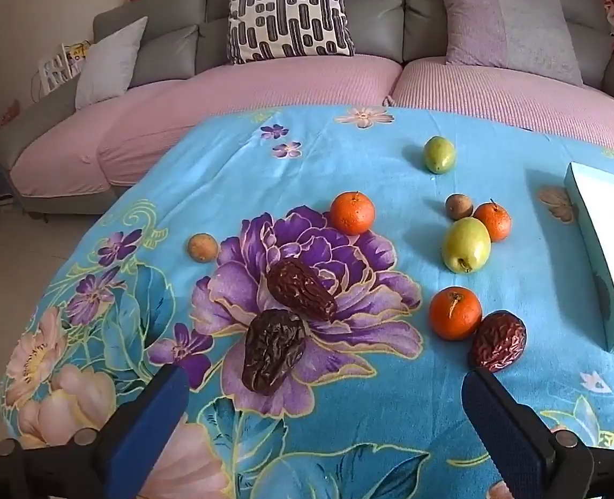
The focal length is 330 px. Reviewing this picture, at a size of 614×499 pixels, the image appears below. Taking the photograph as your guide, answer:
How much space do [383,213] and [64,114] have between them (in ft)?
5.267

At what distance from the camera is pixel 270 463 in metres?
0.148

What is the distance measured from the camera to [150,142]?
2.269 feet

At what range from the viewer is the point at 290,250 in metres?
0.267

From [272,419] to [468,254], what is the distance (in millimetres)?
169

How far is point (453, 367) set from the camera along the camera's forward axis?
0.176 meters

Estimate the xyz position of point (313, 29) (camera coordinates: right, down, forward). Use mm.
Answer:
(11, -619, 776)

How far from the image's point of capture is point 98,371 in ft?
0.667

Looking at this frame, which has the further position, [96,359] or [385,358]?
[96,359]

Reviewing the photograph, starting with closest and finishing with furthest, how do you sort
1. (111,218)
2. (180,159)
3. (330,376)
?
1. (330,376)
2. (111,218)
3. (180,159)

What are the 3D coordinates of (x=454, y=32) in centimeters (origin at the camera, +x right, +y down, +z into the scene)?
(37.6, -58.4, 66.9)

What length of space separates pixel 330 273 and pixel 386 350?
78 mm

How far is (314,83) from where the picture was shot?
0.609m

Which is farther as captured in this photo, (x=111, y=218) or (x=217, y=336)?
(x=111, y=218)

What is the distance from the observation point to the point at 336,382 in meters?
0.182

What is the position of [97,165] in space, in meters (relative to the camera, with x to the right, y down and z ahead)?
(-0.604, -0.249, 0.790)

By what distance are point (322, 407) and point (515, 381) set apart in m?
0.119

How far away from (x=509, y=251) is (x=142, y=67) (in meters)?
1.437

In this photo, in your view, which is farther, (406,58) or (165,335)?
(406,58)

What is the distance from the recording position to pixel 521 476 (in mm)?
55

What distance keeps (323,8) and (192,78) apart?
1.478ft

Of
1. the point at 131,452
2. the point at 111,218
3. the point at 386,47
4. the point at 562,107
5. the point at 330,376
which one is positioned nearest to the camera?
the point at 131,452

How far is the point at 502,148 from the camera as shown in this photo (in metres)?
0.357
